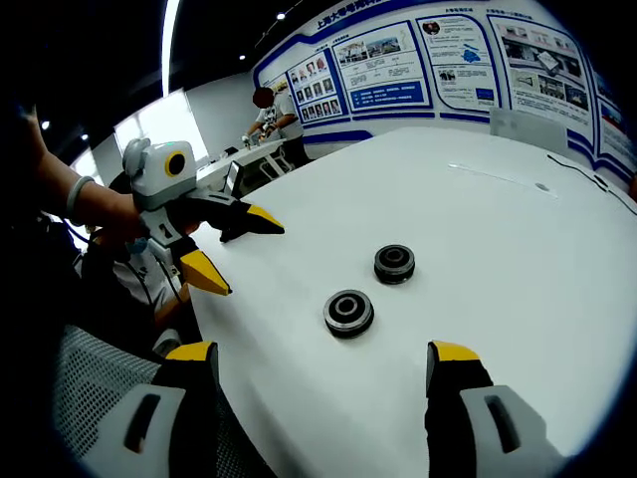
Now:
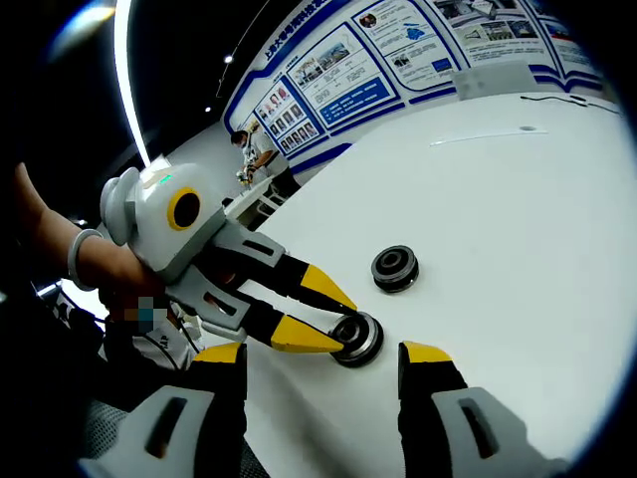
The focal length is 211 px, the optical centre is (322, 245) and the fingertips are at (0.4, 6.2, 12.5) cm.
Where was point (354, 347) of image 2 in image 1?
[349, 319]
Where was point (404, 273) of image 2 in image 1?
[403, 270]
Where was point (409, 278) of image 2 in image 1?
[405, 275]
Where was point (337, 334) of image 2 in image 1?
[336, 305]
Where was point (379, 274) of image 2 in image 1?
[381, 264]
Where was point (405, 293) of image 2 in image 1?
[399, 286]
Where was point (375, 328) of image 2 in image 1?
[370, 308]
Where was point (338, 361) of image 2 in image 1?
[329, 328]
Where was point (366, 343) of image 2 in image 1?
[360, 319]
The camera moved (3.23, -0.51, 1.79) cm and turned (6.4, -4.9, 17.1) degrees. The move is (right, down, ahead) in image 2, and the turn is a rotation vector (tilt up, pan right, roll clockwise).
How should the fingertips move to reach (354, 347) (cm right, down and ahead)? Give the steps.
In image 1: (349, 319)
Lens distortion: small
Corrected for the turn = (349, 319) rotated by (-6.4, 4.9, -17.1) degrees = (395, 333)
Shift in x = 395 - 354 = 41 px
Pixels from centre = 395 - 322 = 73 px
Depth = (focal length × move right - pixels from centre × move ahead) / shift = (211 × 3.23 - 73 × 1.79) / 41 = (681.53 - 130.67) / 41 = 550.86 / 41 = 13.4 cm
Right of the camera ≈ 2.3 cm
Down from the camera ≈ 7.0 cm
From the fingertips = (right, down, depth) - fingertips = (2.3, 7.0, 13.4) - (0.4, 6.2, 12.5) = (1.9, 0.8, 0.9) cm
Between the fingers? maybe
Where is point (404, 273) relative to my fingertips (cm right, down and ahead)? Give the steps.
In image 1: (403, 270)
Lens distortion: small
Corrected for the turn = (403, 270) rotated by (-6.4, 4.9, -17.1) degrees = (433, 266)
Shift in x = 433 - 404 = 29 px
Pixels from centre = 433 - 322 = 111 px
Depth = (focal length × move right - pixels from centre × move ahead) / shift = (211 × 3.23 - 111 × 1.79) / 29 = (681.53 - 198.69) / 29 = 482.84 / 29 = 16.6 cm
Right of the camera ≈ 6.9 cm
Down from the camera ≈ 2.3 cm
From the fingertips = (right, down, depth) - fingertips = (6.9, 2.3, 16.6) - (0.4, 6.2, 12.5) = (6.5, -3.9, 4.1) cm
Between the fingers? no
